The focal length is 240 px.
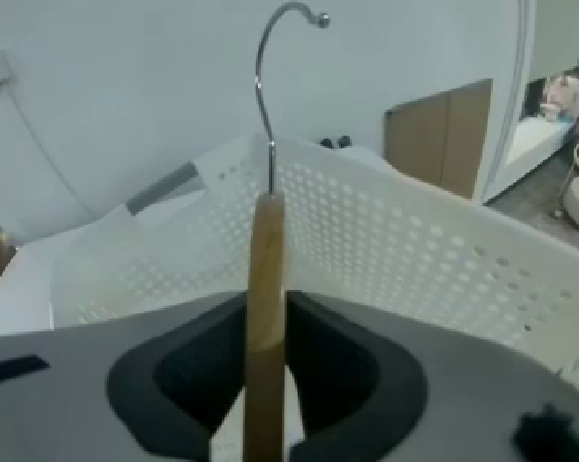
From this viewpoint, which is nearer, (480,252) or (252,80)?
(480,252)

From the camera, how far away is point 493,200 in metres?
1.564

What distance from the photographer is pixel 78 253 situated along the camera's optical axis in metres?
0.196

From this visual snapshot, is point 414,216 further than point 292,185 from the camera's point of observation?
No

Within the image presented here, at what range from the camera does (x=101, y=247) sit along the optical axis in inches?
8.33

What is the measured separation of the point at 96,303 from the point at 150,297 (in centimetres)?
6.7

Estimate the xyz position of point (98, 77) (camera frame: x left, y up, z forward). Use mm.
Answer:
(480, 354, 424)

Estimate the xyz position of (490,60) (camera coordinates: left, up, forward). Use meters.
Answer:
(-0.894, 0.668, 0.718)

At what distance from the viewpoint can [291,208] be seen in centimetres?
32.7

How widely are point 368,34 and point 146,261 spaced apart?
0.763 m

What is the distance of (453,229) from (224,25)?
61.5 cm

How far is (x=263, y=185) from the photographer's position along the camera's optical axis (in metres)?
0.303

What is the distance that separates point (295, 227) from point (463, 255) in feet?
0.726

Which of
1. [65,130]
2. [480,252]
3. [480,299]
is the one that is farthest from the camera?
[65,130]

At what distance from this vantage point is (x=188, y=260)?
289 millimetres

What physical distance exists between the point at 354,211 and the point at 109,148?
68.9 cm

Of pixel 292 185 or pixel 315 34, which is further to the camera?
pixel 315 34

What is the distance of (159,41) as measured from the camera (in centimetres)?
41.6

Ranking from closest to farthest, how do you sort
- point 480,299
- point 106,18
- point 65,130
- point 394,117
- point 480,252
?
1. point 480,252
2. point 480,299
3. point 106,18
4. point 65,130
5. point 394,117

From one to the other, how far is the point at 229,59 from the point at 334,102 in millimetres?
343

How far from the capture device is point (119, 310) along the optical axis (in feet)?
0.787

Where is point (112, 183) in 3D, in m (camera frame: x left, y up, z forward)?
(0.541, 0.120, 0.639)

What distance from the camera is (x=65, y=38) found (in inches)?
12.89
